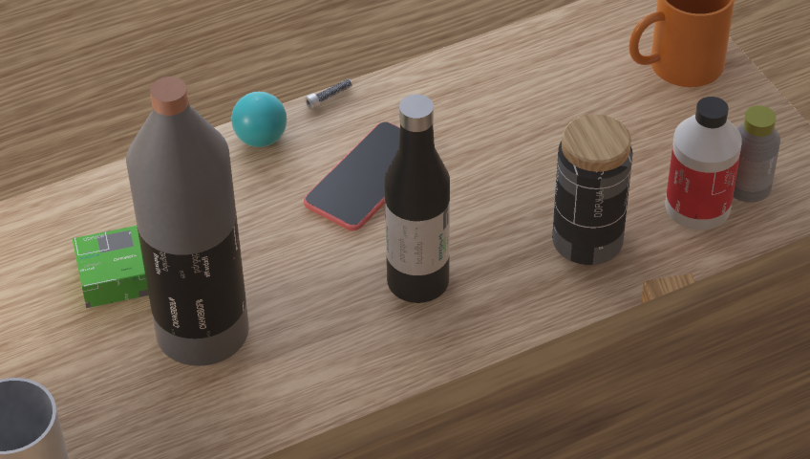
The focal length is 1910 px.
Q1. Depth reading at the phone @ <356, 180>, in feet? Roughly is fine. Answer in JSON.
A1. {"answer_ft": 6}

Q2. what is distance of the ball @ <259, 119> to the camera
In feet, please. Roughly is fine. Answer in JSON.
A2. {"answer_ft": 6}

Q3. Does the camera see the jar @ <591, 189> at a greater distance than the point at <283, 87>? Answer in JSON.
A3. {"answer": false}

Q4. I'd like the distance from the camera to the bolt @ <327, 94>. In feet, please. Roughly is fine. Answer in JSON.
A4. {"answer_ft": 7}

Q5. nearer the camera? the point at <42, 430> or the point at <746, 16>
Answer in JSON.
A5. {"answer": "point at <42, 430>"}

